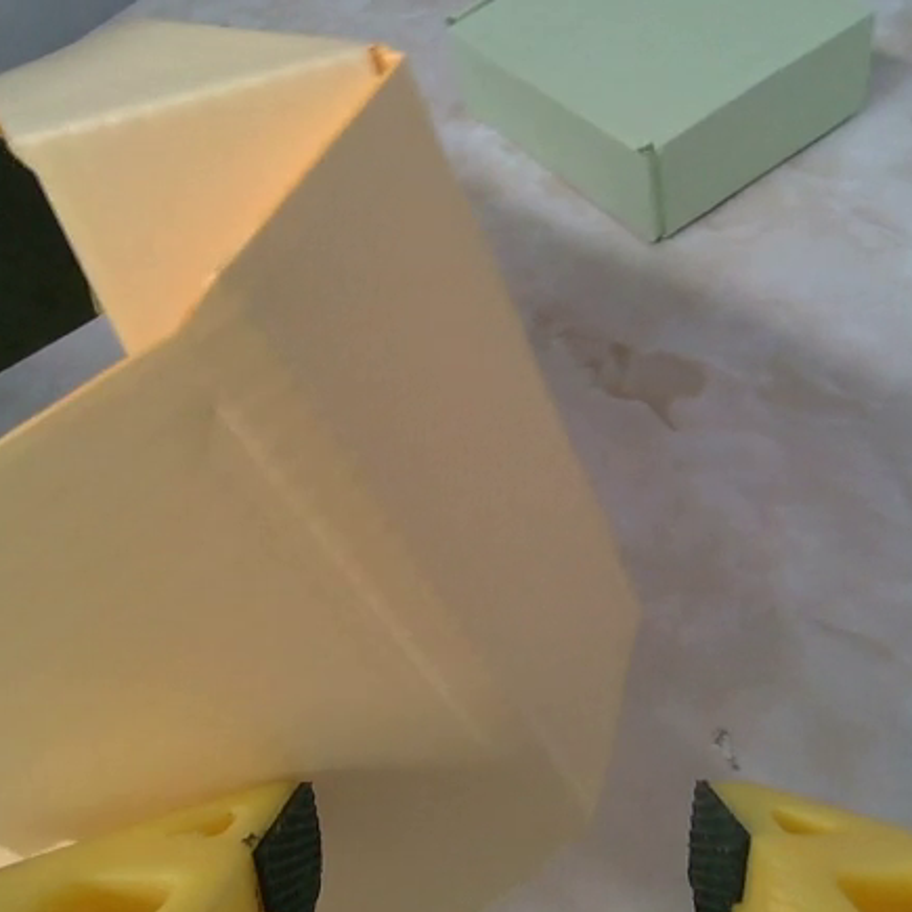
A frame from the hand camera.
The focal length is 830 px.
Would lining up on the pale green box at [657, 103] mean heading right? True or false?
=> true
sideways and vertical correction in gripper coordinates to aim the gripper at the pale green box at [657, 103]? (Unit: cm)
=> right 5.8; up 7.6
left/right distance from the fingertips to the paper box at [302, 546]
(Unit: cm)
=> left 1.9
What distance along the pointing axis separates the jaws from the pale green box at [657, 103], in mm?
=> 266
